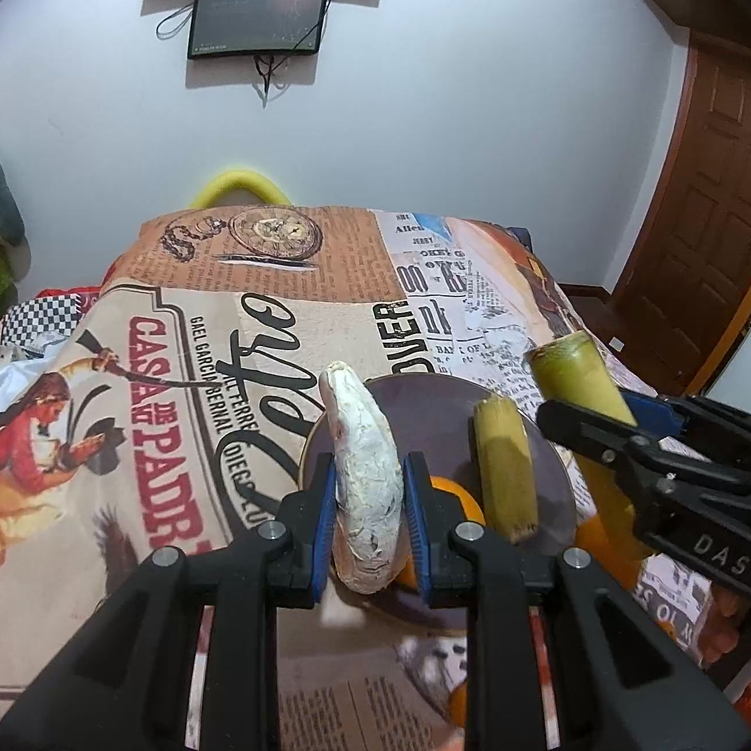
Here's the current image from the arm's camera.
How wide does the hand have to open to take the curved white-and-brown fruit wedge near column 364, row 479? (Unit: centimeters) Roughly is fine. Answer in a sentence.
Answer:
For the curved white-and-brown fruit wedge near column 364, row 479, the width is 2 cm.
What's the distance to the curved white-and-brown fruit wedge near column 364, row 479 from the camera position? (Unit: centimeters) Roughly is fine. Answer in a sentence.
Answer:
Seen from the camera, the curved white-and-brown fruit wedge near column 364, row 479 lies at a depth of 11 cm.
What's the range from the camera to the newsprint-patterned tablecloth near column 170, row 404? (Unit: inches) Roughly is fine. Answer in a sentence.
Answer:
From the viewpoint of this photo, the newsprint-patterned tablecloth near column 170, row 404 is 10 in away.
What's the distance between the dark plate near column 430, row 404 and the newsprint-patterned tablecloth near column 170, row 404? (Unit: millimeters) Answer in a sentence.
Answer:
The distance of the dark plate near column 430, row 404 from the newsprint-patterned tablecloth near column 170, row 404 is about 202 mm.
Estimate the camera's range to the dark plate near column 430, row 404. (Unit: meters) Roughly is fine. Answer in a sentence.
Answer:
The depth of the dark plate near column 430, row 404 is 0.27 m.
